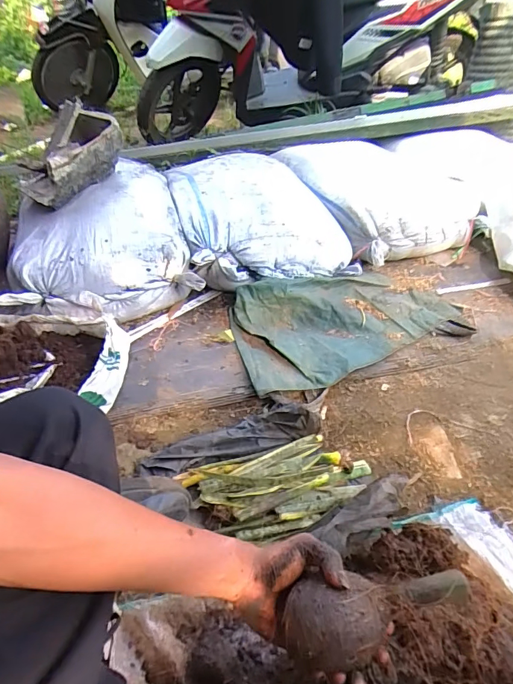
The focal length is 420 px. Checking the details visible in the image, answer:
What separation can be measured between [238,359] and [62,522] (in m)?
0.594

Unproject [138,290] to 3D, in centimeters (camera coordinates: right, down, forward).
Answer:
(-26.7, -11.6, 94.5)

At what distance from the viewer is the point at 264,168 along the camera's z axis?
1.280 metres

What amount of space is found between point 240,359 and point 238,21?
155.6 centimetres

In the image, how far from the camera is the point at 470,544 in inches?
21.47

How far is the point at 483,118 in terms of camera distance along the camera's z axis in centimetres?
151.4

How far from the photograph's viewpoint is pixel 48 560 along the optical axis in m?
0.274

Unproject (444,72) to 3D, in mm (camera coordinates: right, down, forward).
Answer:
(950, -1364, 2119)

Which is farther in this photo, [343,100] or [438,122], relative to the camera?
[343,100]

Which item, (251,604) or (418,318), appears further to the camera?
(418,318)

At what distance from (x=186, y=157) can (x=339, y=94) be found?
32.05 inches

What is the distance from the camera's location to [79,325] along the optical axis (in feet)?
3.029

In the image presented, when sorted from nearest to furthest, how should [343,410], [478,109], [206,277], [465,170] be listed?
[343,410] → [206,277] → [465,170] → [478,109]

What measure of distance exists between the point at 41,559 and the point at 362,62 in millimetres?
2294

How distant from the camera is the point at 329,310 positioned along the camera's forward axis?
37.54 inches

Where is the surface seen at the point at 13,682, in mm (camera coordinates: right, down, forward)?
(-163, 229, 282)

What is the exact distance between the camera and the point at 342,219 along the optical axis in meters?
1.120

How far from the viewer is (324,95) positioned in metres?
1.845

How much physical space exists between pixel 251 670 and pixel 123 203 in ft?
3.199

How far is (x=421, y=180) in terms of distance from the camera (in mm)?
1319

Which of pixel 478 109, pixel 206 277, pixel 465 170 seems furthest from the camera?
pixel 478 109

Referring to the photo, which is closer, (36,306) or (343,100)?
(36,306)

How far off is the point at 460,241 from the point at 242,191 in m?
0.648
